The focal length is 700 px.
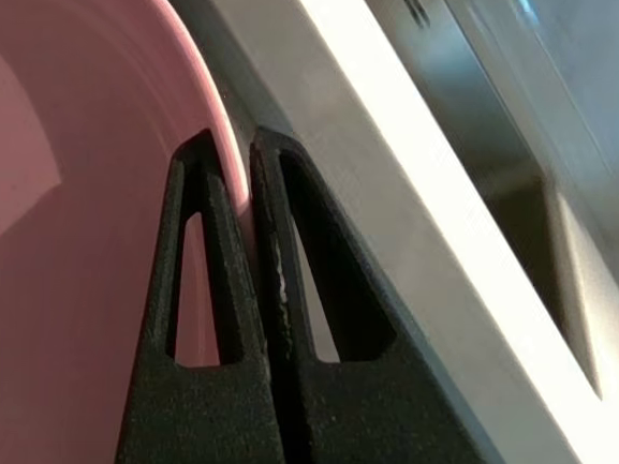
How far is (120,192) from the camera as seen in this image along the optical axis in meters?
0.14

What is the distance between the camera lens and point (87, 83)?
5.75 inches

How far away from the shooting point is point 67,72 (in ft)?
0.48

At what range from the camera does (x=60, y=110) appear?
0.489 feet

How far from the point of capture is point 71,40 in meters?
0.15

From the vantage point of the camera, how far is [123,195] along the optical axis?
0.475 ft
